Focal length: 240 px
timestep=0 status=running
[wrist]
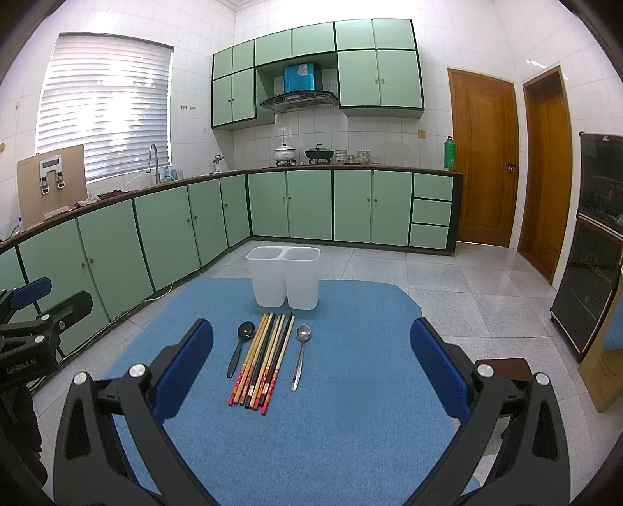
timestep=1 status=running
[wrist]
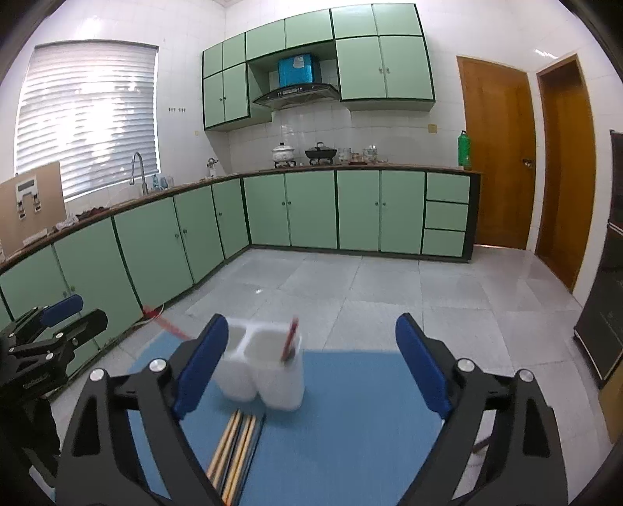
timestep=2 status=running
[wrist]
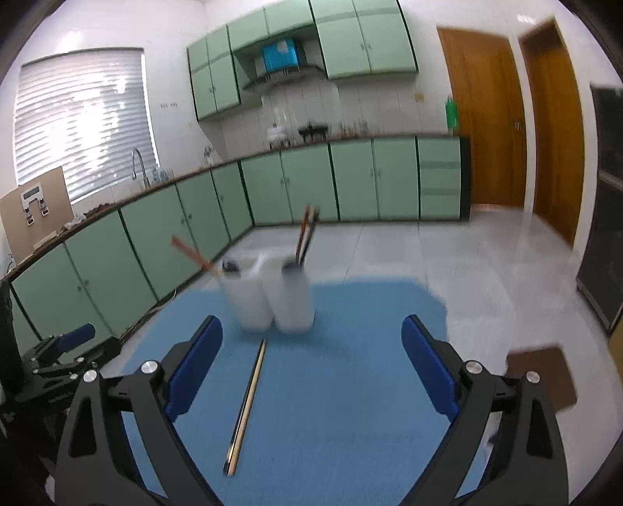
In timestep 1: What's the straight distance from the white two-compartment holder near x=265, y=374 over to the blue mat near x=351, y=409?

Taking depth into account, the white two-compartment holder near x=265, y=374 and the blue mat near x=351, y=409 are 15.0cm apart.

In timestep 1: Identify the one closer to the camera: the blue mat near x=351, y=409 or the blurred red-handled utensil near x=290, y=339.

Of the two, the blue mat near x=351, y=409 and the blurred red-handled utensil near x=290, y=339, the one nearest the camera is the blurred red-handled utensil.

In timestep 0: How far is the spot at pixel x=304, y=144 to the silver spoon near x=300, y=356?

Taking depth into account, the spot at pixel x=304, y=144 and the silver spoon near x=300, y=356 are 261.3cm apart.

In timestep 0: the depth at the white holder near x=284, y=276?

Relative to the camera, the white holder near x=284, y=276 sits at a depth of 49.9cm.

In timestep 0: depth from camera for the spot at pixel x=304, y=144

The range from the camera to the spot at pixel x=304, y=144 is 255.7cm.

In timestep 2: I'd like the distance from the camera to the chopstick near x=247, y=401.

The chopstick near x=247, y=401 appears at a camera distance of 27.1cm.

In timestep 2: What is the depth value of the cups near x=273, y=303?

In camera coordinates, the cups near x=273, y=303 has a depth of 37.2cm.

